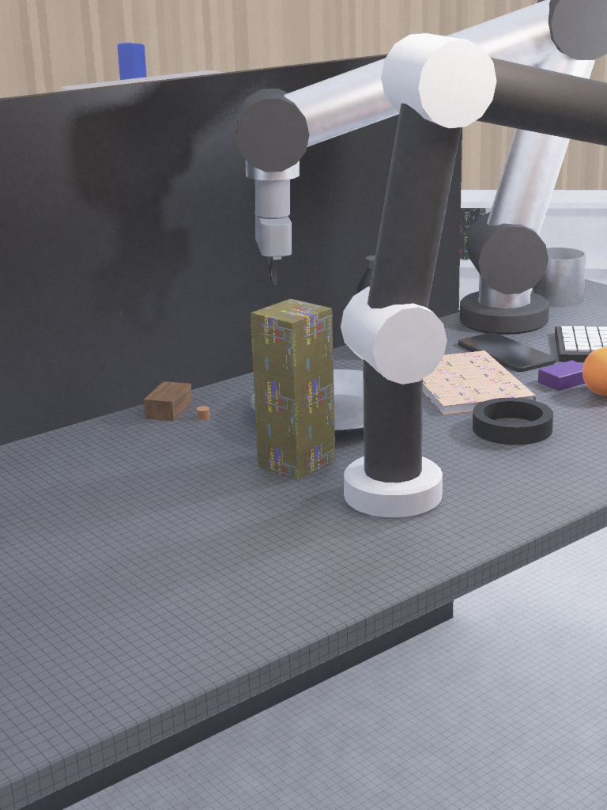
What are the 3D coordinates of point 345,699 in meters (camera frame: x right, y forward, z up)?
(0.088, 2.480, -0.611)

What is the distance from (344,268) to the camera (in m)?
2.26

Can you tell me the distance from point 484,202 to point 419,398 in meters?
1.91

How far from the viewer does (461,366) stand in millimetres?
1736

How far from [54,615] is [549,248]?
1232 millimetres

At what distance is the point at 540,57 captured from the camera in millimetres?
1787

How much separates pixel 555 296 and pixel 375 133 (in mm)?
472

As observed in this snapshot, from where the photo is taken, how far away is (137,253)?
196.8 centimetres

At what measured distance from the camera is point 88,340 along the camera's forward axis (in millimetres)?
1956

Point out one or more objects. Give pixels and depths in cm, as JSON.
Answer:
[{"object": "block", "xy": [167, 401], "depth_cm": 160.2}, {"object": "book", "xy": [470, 383], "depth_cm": 167.2}]

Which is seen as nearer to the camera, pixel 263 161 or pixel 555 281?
pixel 263 161

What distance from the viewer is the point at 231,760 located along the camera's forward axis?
231.0cm

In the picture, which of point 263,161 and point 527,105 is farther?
point 263,161

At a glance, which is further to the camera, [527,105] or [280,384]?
[280,384]

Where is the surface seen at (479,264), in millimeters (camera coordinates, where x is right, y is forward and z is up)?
(275, 1871, 220)

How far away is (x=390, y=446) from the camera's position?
1316 mm

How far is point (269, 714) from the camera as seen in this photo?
2441mm

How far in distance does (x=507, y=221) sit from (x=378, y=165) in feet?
1.44
